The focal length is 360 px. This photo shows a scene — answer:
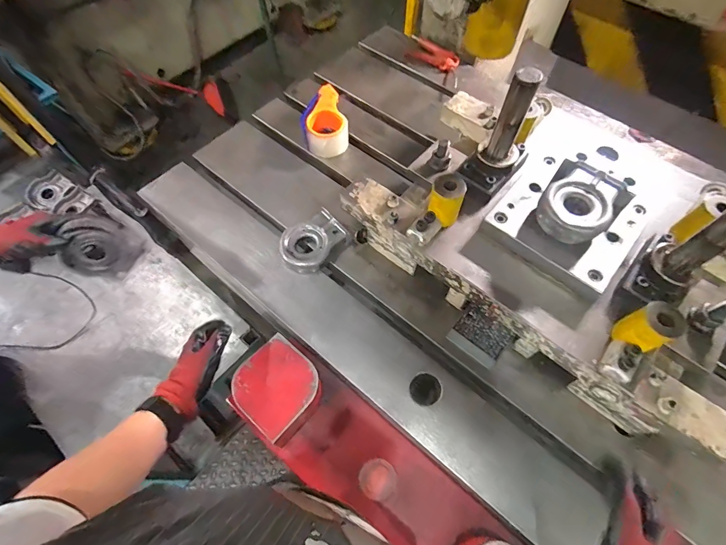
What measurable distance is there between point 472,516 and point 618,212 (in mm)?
520

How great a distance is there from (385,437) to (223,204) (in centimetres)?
58.4

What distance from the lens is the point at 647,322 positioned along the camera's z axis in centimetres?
44.6

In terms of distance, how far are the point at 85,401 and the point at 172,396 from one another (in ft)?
2.896

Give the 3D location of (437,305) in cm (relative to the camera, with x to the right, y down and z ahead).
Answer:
(13.0, 5.7, 62.3)

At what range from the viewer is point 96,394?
3.677ft

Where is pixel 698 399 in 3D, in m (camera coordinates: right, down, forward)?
(0.448, 0.169, 0.463)

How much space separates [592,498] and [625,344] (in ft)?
0.679

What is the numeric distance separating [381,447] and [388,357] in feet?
0.487

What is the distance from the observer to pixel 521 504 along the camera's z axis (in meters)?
0.495

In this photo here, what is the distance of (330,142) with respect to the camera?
0.812 metres

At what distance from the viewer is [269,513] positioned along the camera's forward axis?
27.0 cm

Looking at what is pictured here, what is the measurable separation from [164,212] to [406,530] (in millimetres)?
751

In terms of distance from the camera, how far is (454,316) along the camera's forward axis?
23.65 inches

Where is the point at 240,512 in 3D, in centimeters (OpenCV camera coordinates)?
(-9.0, 17.8, 26.1)

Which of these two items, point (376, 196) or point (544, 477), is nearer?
point (544, 477)

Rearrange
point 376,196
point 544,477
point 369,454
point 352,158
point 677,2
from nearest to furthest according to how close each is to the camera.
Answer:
point 677,2, point 544,477, point 369,454, point 376,196, point 352,158

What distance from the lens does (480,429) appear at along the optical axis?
54.4 cm

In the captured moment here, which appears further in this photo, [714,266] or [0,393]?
[0,393]

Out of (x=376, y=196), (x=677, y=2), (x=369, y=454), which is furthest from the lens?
(x=376, y=196)

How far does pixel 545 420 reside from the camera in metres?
0.545

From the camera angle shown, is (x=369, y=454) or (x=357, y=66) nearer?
(x=369, y=454)

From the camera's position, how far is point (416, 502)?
0.550 metres
